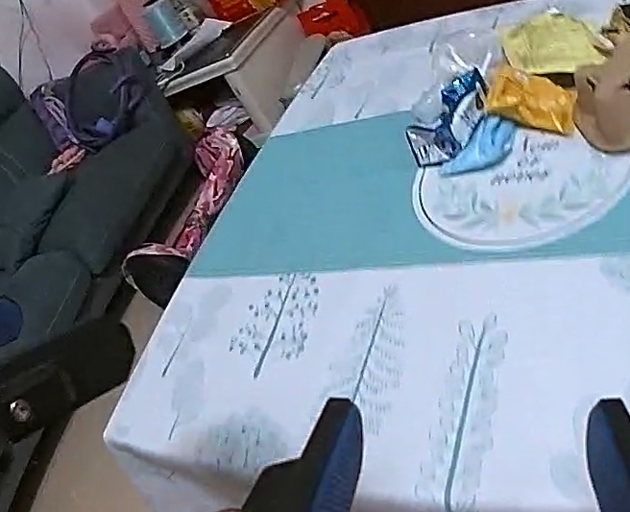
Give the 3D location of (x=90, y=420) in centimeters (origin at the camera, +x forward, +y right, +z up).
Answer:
(168.7, -71.8, -48.9)

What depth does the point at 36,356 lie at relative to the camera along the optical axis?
12.7 centimetres

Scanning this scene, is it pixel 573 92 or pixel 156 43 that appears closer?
pixel 573 92

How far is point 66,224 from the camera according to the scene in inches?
70.33

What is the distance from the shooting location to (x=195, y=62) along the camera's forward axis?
2.099 m

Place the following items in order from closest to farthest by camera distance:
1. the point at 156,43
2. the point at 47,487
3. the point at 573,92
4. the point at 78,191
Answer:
the point at 573,92
the point at 47,487
the point at 78,191
the point at 156,43

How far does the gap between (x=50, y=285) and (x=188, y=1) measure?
1.322 meters

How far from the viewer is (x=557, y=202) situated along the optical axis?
0.417 meters

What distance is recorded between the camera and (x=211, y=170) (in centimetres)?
195.9

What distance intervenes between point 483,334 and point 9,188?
2.078 m

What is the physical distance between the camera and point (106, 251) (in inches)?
70.63

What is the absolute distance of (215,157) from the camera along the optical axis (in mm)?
2037

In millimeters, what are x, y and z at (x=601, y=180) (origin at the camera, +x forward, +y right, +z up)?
(407, 216, 59)

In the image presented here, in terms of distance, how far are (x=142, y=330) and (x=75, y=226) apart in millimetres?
397

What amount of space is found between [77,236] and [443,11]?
66.61 inches

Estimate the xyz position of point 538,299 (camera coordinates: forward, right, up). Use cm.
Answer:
(36.6, 14.6, -2.9)

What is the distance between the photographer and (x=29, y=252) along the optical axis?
5.879 ft

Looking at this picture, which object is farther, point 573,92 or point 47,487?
point 47,487

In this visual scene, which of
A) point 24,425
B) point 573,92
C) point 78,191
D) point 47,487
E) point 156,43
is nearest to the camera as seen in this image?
point 24,425

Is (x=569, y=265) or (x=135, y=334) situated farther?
(x=135, y=334)

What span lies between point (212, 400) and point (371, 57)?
1.687 feet

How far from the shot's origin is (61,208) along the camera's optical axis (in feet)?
6.013

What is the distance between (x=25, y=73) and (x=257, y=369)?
252.6 cm
